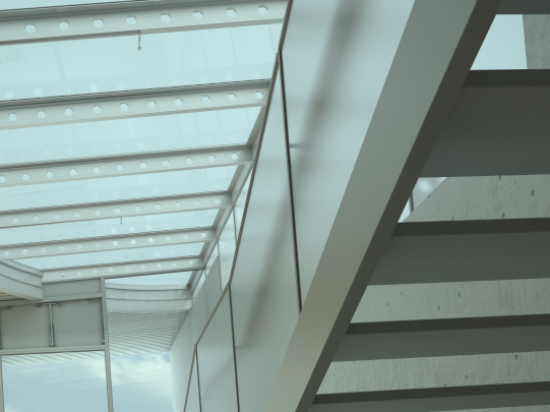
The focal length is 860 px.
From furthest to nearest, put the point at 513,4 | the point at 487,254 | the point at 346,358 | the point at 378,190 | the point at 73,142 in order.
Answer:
the point at 73,142 → the point at 346,358 → the point at 487,254 → the point at 378,190 → the point at 513,4

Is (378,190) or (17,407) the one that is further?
(17,407)

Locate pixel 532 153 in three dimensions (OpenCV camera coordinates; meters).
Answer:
(0.65, -0.12, 2.42)

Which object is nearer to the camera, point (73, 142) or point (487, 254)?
point (487, 254)

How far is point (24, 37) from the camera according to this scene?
27.0ft

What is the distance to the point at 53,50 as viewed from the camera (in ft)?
29.3

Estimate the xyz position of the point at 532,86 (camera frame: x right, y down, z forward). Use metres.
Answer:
(0.54, -0.23, 2.07)

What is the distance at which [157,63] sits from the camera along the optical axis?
31.3 ft

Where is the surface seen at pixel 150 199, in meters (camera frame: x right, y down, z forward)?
(-1.84, -0.09, 13.33)

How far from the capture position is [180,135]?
448 inches

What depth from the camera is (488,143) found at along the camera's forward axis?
233 cm

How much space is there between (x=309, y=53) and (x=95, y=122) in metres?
7.89

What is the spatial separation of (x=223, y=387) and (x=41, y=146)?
6830 millimetres

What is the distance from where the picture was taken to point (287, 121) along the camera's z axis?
3.31 meters

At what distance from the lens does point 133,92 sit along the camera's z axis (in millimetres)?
10026

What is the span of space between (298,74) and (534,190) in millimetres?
2043

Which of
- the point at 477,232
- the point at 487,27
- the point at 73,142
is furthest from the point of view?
the point at 73,142

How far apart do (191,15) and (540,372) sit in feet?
17.1

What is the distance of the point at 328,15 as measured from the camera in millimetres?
2808

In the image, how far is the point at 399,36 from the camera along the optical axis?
2230 millimetres

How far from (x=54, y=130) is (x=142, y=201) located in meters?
2.92

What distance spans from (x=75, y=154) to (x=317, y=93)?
347 inches

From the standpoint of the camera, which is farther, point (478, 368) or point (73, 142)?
point (73, 142)
